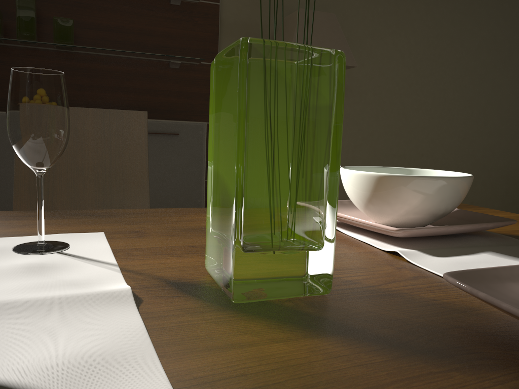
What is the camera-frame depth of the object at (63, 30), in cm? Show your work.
Opposite edges: (63, 17), (63, 44)
Physical size across the view ≈ 15.5 cm
Size in pixels = 44 - 17 = 27 px
Focal length ≈ 450 px
Distance from the camera = focal length × physical size / size in pixels = 450 × 15.5 / 27 = 258.3 cm
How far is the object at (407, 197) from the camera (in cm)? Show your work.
Opposite edges: (339, 173), (472, 181)
Physical size across the view ≈ 24.7 cm
Size in pixels = √((472 - 339)² + (181 - 173)²) = 133 px
Distance from the camera = focal length × physical size / size in pixels = 450 × 24.7 / 133 = 83.6 cm
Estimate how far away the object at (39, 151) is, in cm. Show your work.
Opposite edges: (38, 67), (36, 254)
Physical size across the view ≈ 24.4 cm
Size in pixels = √((38 - 36)² + (254 - 67)²) = 187 px
Distance from the camera = focal length × physical size / size in pixels = 450 × 24.4 / 187 = 58.7 cm
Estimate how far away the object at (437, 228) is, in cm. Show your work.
Opposite edges: (337, 209), (516, 223)
Physical size across the view ≈ 33.3 cm
Size in pixels = √((516 - 337)² + (223 - 209)²) = 180 px
Distance from the camera = focal length × physical size / size in pixels = 450 × 33.3 / 180 = 83.2 cm
